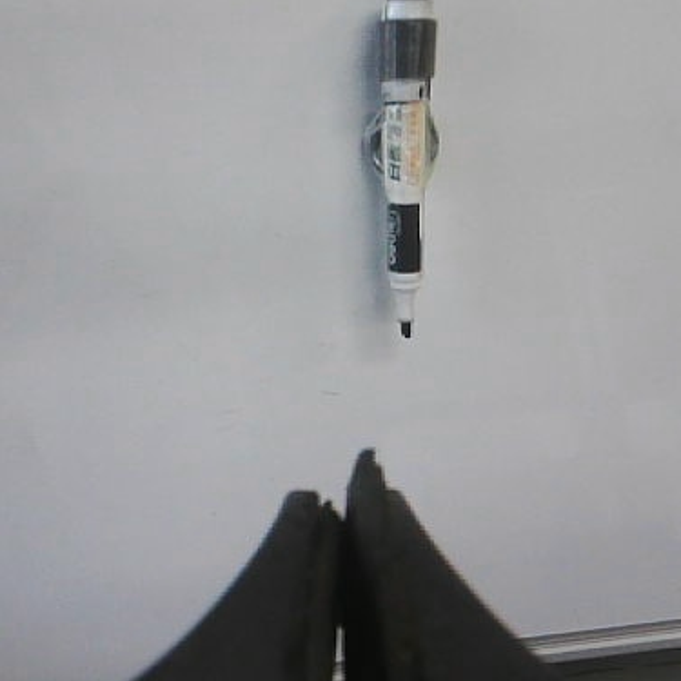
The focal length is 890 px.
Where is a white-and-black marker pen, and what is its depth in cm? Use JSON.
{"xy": [409, 144], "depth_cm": 34.4}
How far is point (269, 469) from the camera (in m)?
0.421
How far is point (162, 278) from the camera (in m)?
0.383
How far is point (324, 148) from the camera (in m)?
0.369
